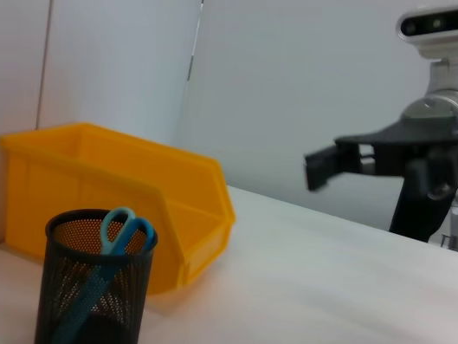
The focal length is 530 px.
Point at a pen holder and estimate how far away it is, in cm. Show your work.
Position in the image: (93, 297)
Opposite edges: (42, 285), (144, 295)
Apparent size = sqrt((144 - 42)**2 + (295 - 285)**2) = 102 px
True size ~ 7.4 cm
Depth = focal length * true size / apparent size = 530 * 7.4 / 102 = 38.5 cm
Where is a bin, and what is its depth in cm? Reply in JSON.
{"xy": [134, 194], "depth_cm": 47.8}
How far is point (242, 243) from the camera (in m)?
0.689
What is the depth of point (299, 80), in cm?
88.4
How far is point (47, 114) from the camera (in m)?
0.590
